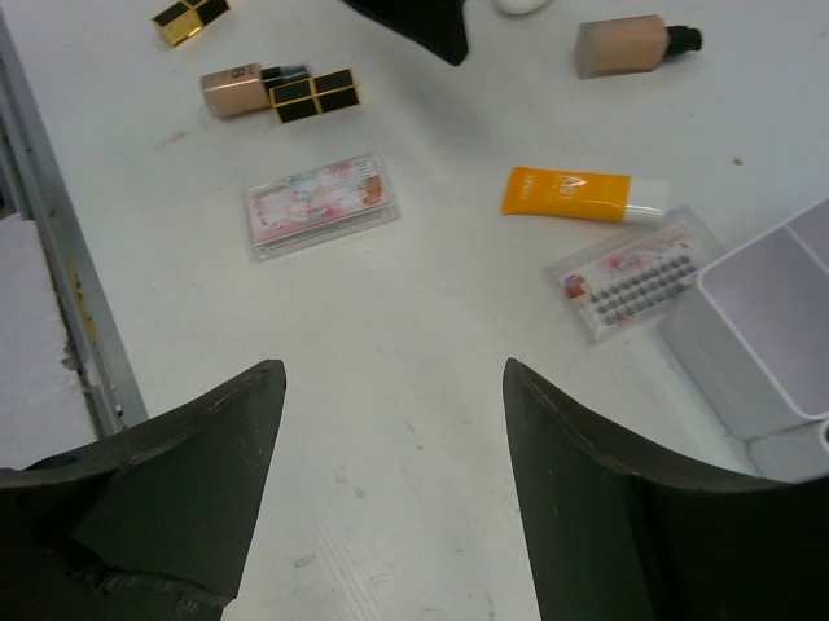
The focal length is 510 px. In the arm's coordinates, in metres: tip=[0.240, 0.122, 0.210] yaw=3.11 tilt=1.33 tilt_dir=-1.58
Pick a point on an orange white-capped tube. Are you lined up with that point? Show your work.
Orange white-capped tube: at (536, 193)
Spot straight below the gripper: (428, 472)
Gap right in the picture: about 0.084 m
Gap up in the picture: about 0.201 m
Picture right, in the arm's axes = (cos(yaw), sin(yaw)) = (cos(3.11), sin(3.11)) = (-1.000, 0.032)
Picture up, in the arm's axes = (-sin(yaw), cos(yaw)) = (-0.032, -1.000)
Move = gap right * picture right + gap up * picture up = 0.084 * (-1.000, 0.032) + 0.201 * (-0.032, -1.000) = (-0.090, -0.198) m
New position = tip + move = (0.240, 0.122) + (-0.090, -0.198) = (0.150, -0.076) m
Distance to move = sqrt((-0.090)^2 + (-0.198)^2) = 0.217 m
Lined up (within 0.02 m)? 0.217 >= 0.02, so no
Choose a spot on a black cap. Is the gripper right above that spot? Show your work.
Black cap: at (683, 39)
Spot straight below the gripper: (428, 472)
Gap right in the picture: about 0.215 m
Gap up in the picture: about 0.340 m
Picture right, in the arm's axes = (cos(yaw), sin(yaw)) = (cos(3.11), sin(3.11)) = (-1.000, 0.032)
Picture up, in the arm's axes = (-sin(yaw), cos(yaw)) = (-0.032, -1.000)
Move = gap right * picture right + gap up * picture up = 0.215 * (-1.000, 0.032) + 0.340 * (-0.032, -1.000) = (-0.226, -0.333) m
New position = tip + move = (0.240, 0.122) + (-0.226, -0.333) = (0.014, -0.211) m
Distance to move = sqrt((-0.226)^2 + (-0.333)^2) = 0.402 m
Lined up (within 0.02 m)? 0.402 >= 0.02, so no
